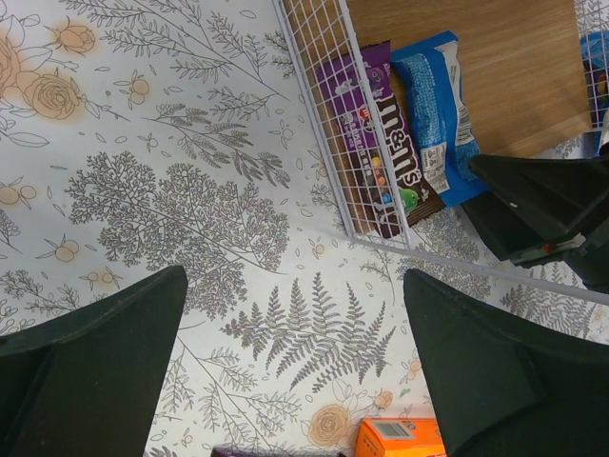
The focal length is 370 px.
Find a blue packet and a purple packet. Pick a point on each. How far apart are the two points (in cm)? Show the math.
Blue packet: at (428, 67), depth ~ 28.0 cm
Purple packet: at (337, 75), depth ~ 26.1 cm
Difference across the image ~ 7.3 cm
Depth difference = 28.0 - 26.1 = 1.9 cm
Total distance = sqrt(difference across the image**2 + depth difference**2) = sqrt(7.3**2 + 1.9**2) = 7.5 cm
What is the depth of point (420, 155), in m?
0.300
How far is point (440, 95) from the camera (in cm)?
28.5
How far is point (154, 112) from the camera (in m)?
0.251
